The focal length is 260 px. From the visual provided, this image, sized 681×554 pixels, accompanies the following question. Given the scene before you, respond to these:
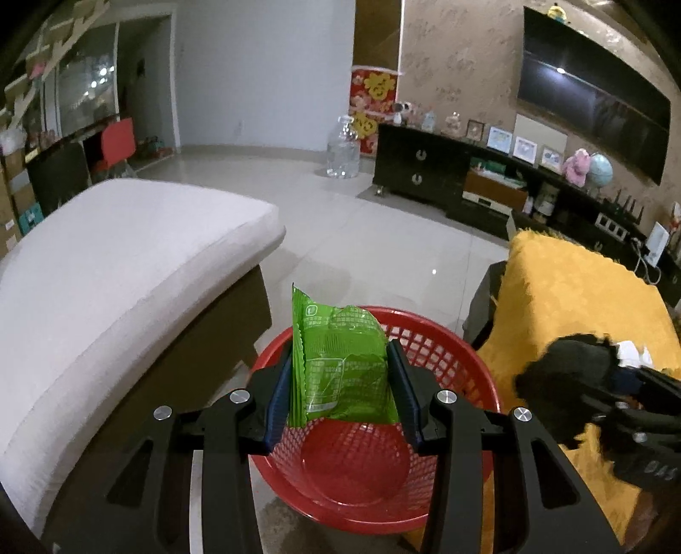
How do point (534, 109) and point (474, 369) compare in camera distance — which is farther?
point (534, 109)

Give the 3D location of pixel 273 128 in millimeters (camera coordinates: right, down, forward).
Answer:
(-604, -1373, 1985)

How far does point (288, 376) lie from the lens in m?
0.096

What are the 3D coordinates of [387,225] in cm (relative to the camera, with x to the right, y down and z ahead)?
(22.2, -27.8, 122.5)

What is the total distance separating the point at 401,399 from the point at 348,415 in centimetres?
2.9

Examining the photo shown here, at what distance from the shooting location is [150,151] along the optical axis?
264.5cm

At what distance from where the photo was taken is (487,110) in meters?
1.189

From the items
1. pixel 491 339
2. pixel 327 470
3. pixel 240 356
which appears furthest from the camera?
pixel 240 356

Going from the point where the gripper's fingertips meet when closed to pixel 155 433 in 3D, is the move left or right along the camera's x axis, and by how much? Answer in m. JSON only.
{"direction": "left", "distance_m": 0.052}

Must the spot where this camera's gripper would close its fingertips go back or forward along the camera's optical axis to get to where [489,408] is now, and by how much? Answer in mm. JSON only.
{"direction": "forward", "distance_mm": 52}

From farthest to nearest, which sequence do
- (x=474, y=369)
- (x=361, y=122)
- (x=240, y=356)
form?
(x=361, y=122), (x=240, y=356), (x=474, y=369)

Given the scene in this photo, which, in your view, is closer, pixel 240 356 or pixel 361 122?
pixel 240 356

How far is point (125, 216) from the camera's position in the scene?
0.344 metres

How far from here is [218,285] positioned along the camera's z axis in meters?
0.330

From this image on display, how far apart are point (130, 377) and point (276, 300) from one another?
0.611 m

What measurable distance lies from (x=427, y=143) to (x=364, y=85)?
74.7 centimetres

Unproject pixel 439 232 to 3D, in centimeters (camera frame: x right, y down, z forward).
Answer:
(47.9, -25.5, 121.5)

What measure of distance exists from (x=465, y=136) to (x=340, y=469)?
145.8 cm

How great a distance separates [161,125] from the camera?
8.135ft

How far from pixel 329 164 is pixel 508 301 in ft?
5.326

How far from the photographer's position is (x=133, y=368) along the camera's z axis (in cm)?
21.8

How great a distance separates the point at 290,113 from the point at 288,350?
2.274 metres

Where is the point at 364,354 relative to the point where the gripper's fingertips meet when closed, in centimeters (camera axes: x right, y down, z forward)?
(1.0, -0.6, -2.6)

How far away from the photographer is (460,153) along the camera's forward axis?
3.666 ft

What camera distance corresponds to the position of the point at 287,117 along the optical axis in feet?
6.111

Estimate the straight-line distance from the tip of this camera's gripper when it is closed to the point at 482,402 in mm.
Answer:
157

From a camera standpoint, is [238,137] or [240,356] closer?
[240,356]
